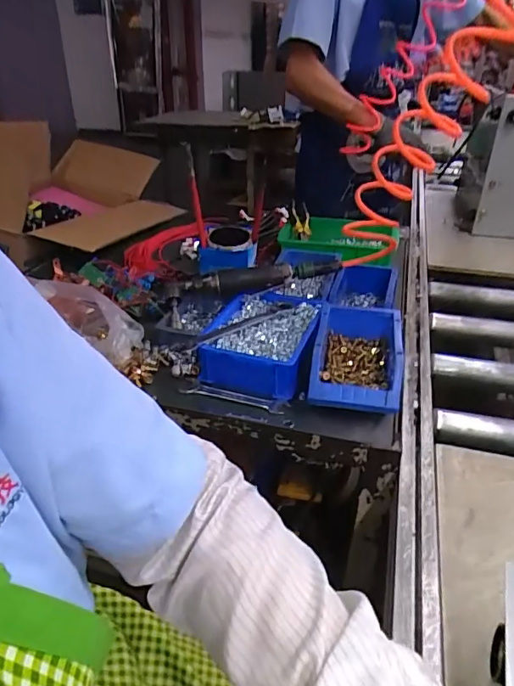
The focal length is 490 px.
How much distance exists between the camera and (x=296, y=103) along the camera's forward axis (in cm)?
120.0

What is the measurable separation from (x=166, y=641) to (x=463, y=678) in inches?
10.38

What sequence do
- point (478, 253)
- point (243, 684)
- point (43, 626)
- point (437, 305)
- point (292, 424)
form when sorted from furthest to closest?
point (478, 253)
point (437, 305)
point (292, 424)
point (243, 684)
point (43, 626)

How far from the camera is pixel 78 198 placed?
1.42 metres

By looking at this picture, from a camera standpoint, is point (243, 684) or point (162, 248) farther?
point (162, 248)

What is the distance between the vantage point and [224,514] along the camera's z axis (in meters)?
0.31

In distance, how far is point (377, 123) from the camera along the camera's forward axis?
1074mm

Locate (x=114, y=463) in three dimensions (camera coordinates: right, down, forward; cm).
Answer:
(-7.8, 6.6, 26.7)

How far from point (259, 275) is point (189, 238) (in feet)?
1.16

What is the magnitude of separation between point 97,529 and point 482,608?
1.159ft

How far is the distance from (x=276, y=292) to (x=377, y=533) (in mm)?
379

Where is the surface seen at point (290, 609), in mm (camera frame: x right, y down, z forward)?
(19, 149, 273)

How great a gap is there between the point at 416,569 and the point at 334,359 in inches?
12.47

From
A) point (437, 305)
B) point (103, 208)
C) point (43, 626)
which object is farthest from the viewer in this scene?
point (103, 208)

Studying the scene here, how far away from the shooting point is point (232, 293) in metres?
0.80

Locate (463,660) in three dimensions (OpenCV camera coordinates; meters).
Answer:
(0.166, 0.255, 0.393)

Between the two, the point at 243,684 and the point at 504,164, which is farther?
the point at 504,164

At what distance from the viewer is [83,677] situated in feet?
0.79

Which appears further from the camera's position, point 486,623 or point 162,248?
point 162,248

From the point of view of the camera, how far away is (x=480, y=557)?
18.63 inches

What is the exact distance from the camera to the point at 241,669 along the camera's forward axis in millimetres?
265

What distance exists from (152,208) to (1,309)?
118.4 cm

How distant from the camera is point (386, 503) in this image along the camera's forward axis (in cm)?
60.9
